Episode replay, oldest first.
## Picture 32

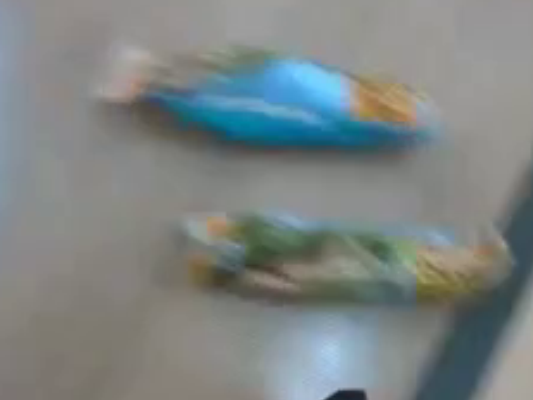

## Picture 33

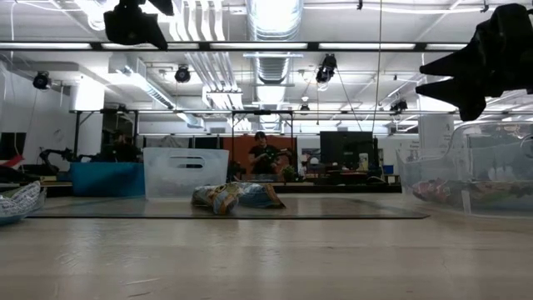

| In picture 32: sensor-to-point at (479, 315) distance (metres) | 0.323 |
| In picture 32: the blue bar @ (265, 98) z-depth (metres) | 0.306 |
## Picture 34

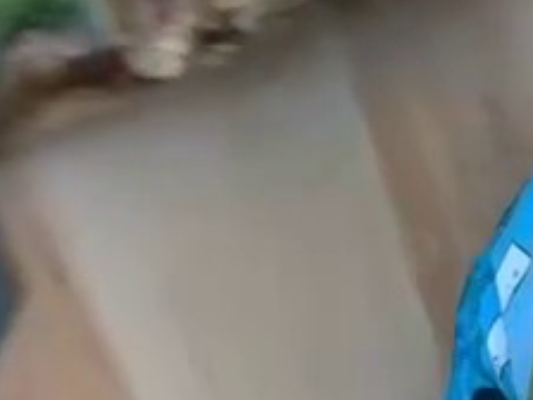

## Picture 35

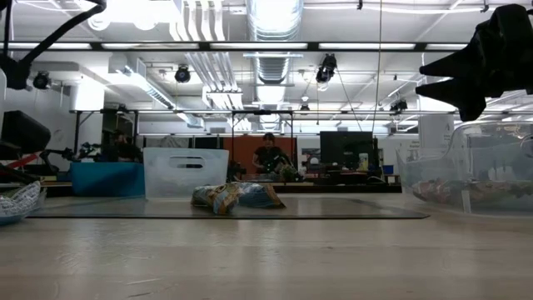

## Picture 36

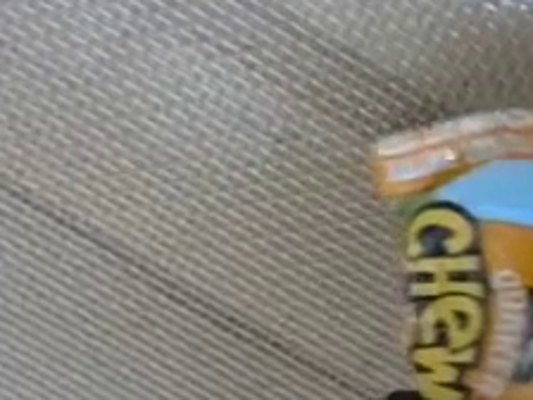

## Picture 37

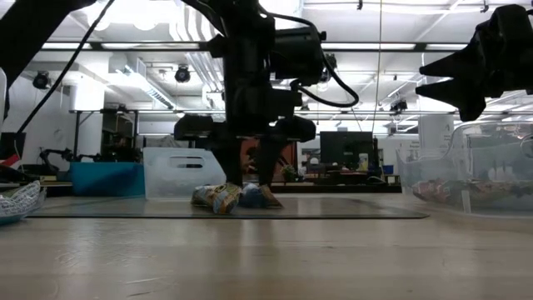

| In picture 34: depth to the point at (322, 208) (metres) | 0.113 |
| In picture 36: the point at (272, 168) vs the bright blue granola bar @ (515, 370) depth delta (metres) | 0.034 |
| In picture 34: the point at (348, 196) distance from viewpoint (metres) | 0.113 |
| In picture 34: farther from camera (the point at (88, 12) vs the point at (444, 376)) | point at (444, 376) |
